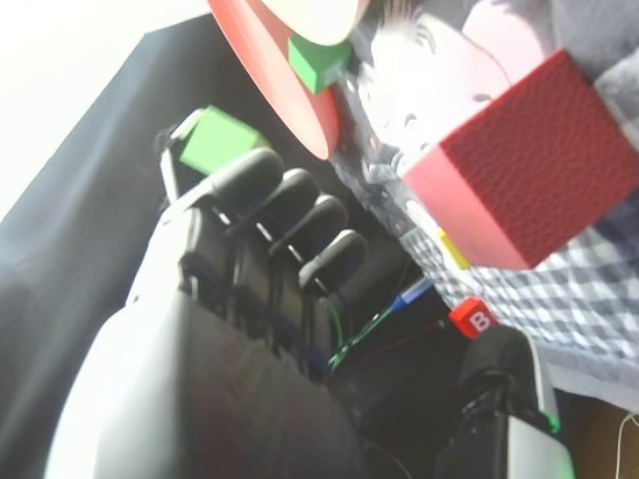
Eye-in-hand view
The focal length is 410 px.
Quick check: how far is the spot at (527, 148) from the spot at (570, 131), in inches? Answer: About 0.5 inches apart.
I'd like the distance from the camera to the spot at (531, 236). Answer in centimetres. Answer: Close to 9.6 centimetres.
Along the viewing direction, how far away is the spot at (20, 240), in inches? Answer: I'd estimate 21.1 inches.
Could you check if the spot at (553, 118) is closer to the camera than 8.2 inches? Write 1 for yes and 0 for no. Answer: 1
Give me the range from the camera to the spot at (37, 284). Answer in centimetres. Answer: 53.1 centimetres.
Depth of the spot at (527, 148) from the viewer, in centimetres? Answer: Roughly 9.6 centimetres from the viewpoint.
